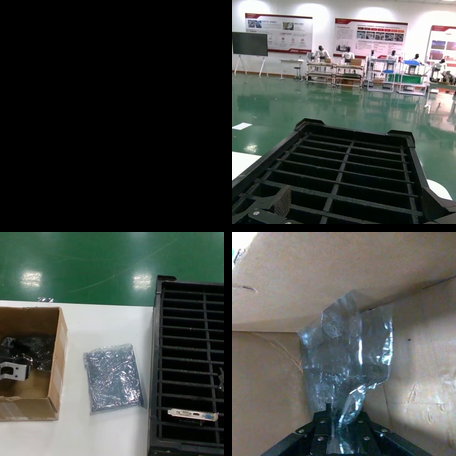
<question>Which one is more in the foreground, the spot at pixel column 357, row 285 or the spot at pixel column 284, row 264?</question>
<answer>spot at pixel column 284, row 264</answer>
<question>the depth at the spot at pixel column 402, row 416? (in centimetres) Round it.</question>
<answer>21</answer>
<question>what's the real distance the spot at pixel column 340, row 285 to the spot at pixel column 402, row 416
(in centimetres) Round it.</question>
<answer>15</answer>
<question>Which is closer: the spot at pixel column 275, row 364, the spot at pixel column 374, row 242?</question>
<answer>spot at pixel column 374, row 242</answer>
<question>Depth of the spot at pixel column 250, row 277 from the viewer? (in centimetres) Round it.</question>
<answer>12</answer>
<question>What's the camera's distance to the spot at pixel column 340, row 285? (in centimetres) Round it.</question>
<answer>15</answer>
<question>distance the spot at pixel column 357, row 285 and the spot at pixel column 374, row 242
(in centimetres) Round it.</question>
<answer>5</answer>
